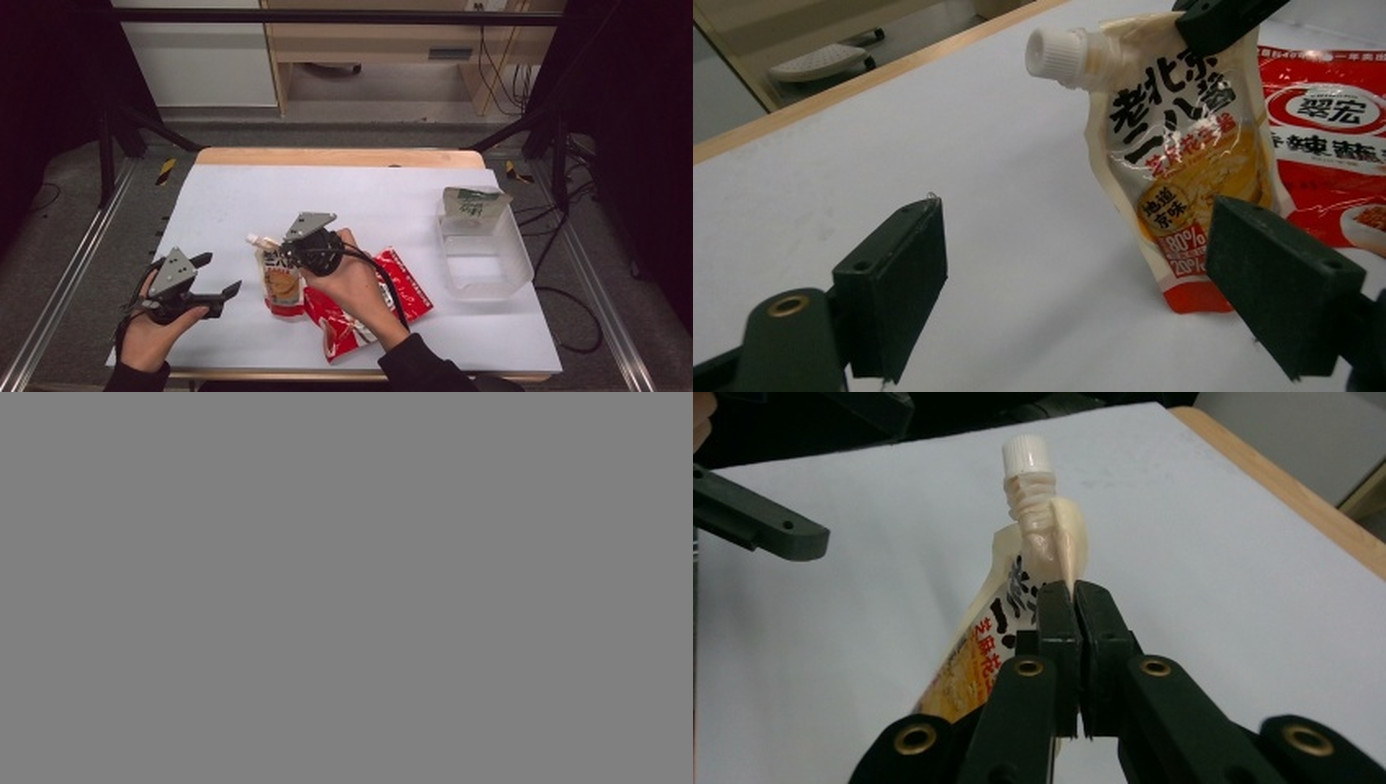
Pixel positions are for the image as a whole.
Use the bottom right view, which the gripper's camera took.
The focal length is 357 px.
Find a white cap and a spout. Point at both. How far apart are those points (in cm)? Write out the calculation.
White cap: at (1025, 455), depth ≈ 12.5 cm
Spout: at (1031, 489), depth ≈ 12.3 cm
Difference in the image plane ≈ 1.3 cm
Depth difference = 12.5 − 12.3 = 0.2 cm
Straight-line distance = √(difference in the image plane² + depth difference²) = √(1.3² + 0.2²) = 1.3 cm
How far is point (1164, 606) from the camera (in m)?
0.270
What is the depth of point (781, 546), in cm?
12.5
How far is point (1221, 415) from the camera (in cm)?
132.7
